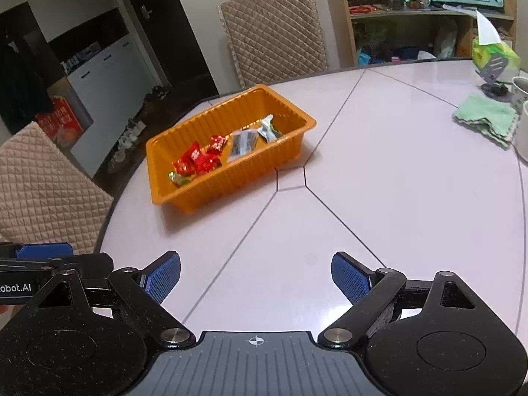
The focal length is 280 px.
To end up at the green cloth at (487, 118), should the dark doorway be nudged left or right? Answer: right
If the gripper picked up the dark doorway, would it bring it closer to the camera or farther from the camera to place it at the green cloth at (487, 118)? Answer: closer
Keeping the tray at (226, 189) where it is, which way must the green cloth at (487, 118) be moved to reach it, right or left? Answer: left
